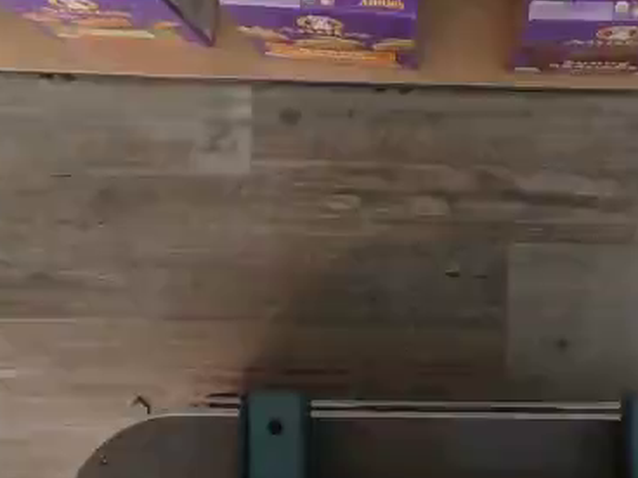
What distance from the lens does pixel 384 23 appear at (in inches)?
29.98

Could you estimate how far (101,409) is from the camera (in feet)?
3.378

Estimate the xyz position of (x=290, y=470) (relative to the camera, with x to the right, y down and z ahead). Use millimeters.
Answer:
(-17, 141, 638)

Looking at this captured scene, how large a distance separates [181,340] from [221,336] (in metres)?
0.039

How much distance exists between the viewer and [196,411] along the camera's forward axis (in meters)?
0.684

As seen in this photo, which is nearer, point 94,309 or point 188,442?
point 188,442

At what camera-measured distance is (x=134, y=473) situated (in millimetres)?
681

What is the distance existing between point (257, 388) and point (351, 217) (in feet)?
0.620

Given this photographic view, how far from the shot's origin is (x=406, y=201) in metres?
1.002

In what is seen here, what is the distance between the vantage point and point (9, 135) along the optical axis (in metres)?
1.044

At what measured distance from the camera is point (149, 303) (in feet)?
3.368

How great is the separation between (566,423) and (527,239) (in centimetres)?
34.7

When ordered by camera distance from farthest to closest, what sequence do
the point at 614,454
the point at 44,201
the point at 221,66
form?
the point at 44,201 → the point at 221,66 → the point at 614,454

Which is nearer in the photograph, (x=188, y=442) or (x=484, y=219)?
(x=188, y=442)

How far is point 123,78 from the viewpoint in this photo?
3.385ft

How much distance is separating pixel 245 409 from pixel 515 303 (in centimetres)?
41.5

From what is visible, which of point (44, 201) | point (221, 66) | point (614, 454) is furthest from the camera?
point (44, 201)

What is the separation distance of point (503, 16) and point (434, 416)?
40.8 centimetres

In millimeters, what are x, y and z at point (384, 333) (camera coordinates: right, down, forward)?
(62, 91, 1002)

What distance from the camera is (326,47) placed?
854 mm

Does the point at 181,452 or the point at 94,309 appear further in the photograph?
the point at 94,309

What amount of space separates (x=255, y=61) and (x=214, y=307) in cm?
24.1

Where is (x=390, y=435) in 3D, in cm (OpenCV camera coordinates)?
(4.7, 12.8, 67.6)
